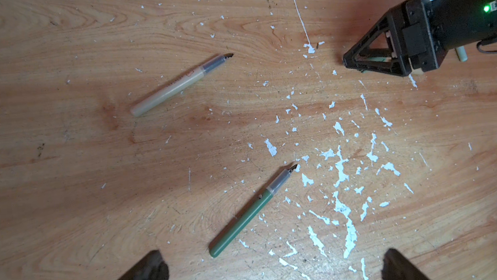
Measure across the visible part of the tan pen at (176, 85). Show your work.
True size ≈ 12.3 cm
Edge pixels: (131, 113), (232, 53)
Size in pixels = √((232 - 131)² + (113 - 53)²) = 117 px
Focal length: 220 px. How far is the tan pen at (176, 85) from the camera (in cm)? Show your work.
Distance = focal length × true size / size in pixels = 220 × 12.3 / 117 = 23.1 cm
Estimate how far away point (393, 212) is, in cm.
29.1
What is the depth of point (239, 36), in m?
0.274
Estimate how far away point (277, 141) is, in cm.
26.2
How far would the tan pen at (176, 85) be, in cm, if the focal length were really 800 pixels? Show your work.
Distance = focal length × true size / size in pixels = 800 × 12.3 / 117 = 84.1 cm
